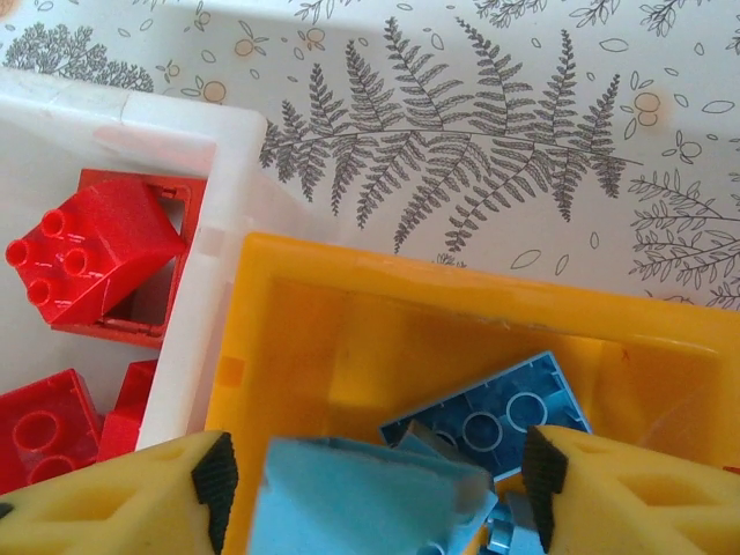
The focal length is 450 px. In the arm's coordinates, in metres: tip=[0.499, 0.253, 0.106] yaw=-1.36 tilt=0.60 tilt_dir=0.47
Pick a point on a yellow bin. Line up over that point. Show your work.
Yellow bin: pixel (345, 338)
Where the gripper would land: (408, 406)
Gap right in the image ≈ -0.026 m
Gap up in the image ≈ 0.023 m
Image right, in the arm's axes = (cos(yaw), sin(yaw)) = (cos(-1.36), sin(-1.36)) = (0.209, -0.978)
Image up, in the arm's axes = (-sin(yaw), cos(yaw)) = (0.978, 0.209)
Move = gap right * image right + gap up * image up = -0.026 * (0.209, -0.978) + 0.023 * (0.978, 0.209) = (0.017, 0.030) m
New position = tip + move = (0.499, 0.253) + (0.017, 0.030) = (0.516, 0.283) m
Distance to move = sqrt(0.017^2 + 0.030^2) = 0.034 m
Lined up to begin with (within 0.02 m)? 0.034 >= 0.02, so no
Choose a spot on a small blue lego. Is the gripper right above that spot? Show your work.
Small blue lego: pixel (483, 421)
Where the gripper would land: (408, 406)
Gap right in the image ≈ 0.024 m
Gap up in the image ≈ -0.005 m
Image right, in the arm's axes = (cos(yaw), sin(yaw)) = (cos(-1.36), sin(-1.36)) = (0.209, -0.978)
Image up, in the arm's axes = (-sin(yaw), cos(yaw)) = (0.978, 0.209)
Move = gap right * image right + gap up * image up = 0.024 * (0.209, -0.978) + (-0.005) * (0.978, 0.209) = (0.000, -0.025) m
New position = tip + move = (0.499, 0.253) + (0.000, -0.025) = (0.499, 0.228) m
Distance to move = sqrt(0.000^2 + (-0.025)^2) = 0.025 m
Lined up (within 0.02 m)? 0.025 >= 0.02, so no
